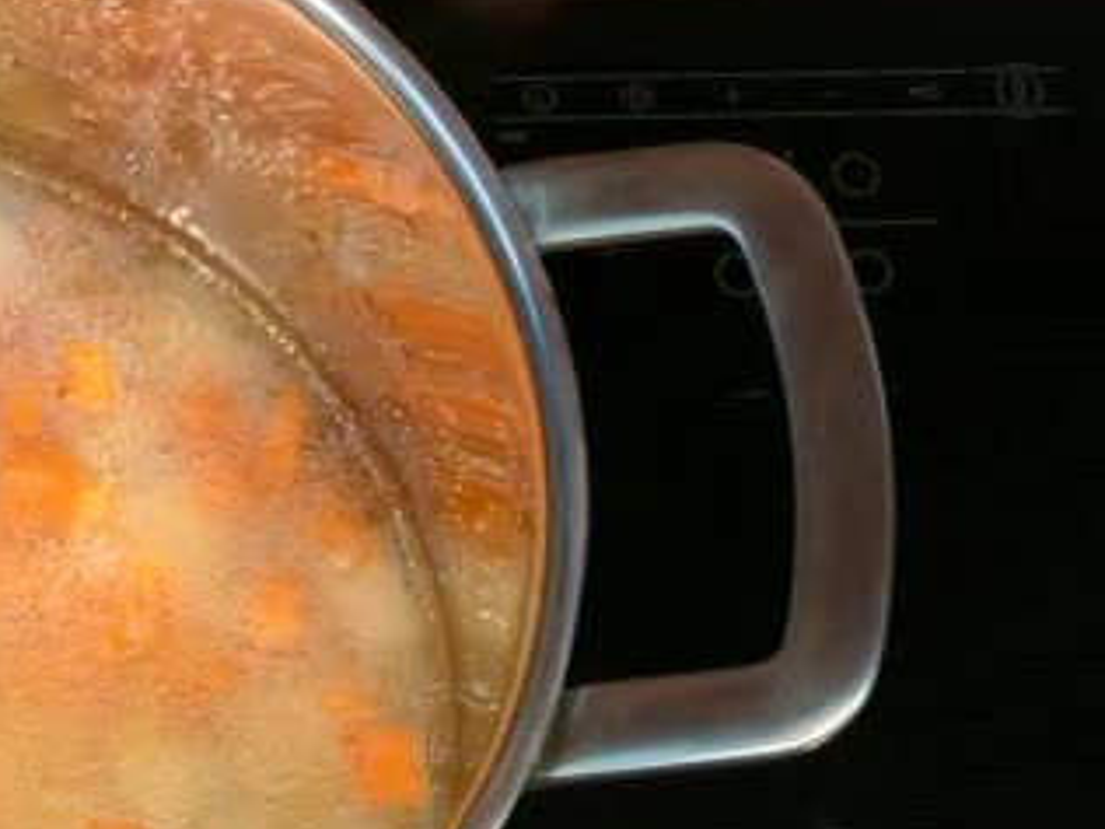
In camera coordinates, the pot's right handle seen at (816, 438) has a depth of 664 mm.
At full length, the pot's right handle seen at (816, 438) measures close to 95 mm.
